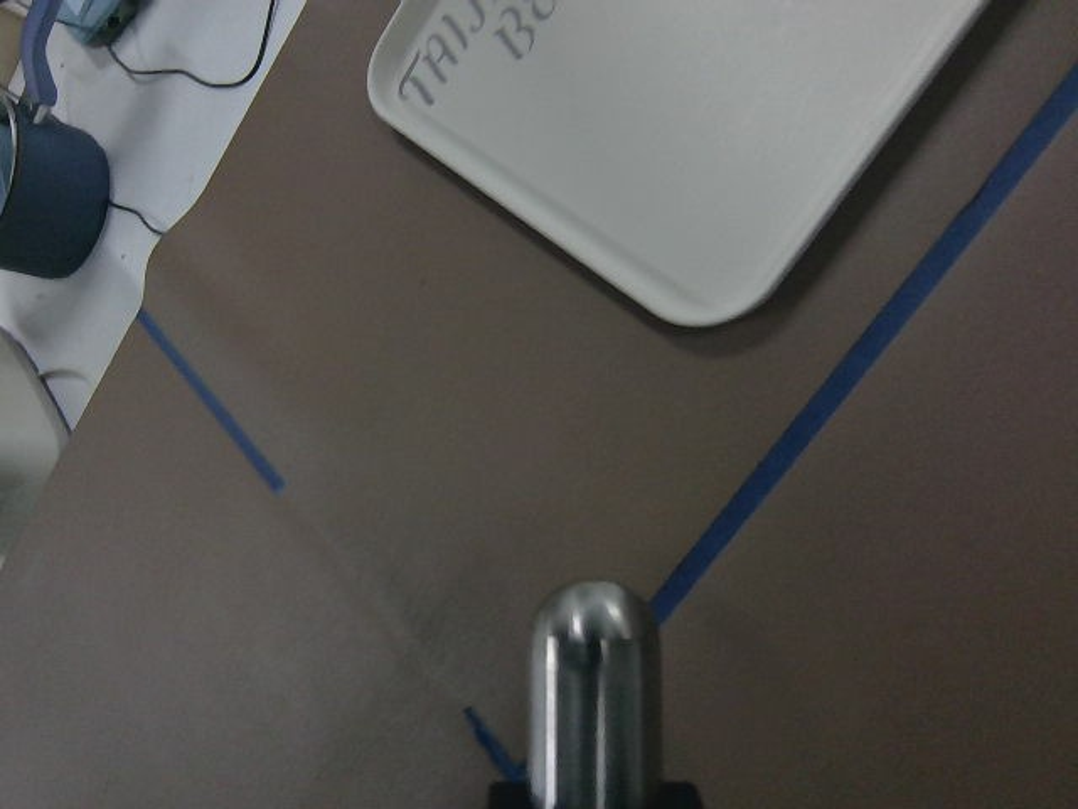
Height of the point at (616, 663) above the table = 173 mm
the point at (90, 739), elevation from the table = 0 mm
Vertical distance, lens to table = 304 mm
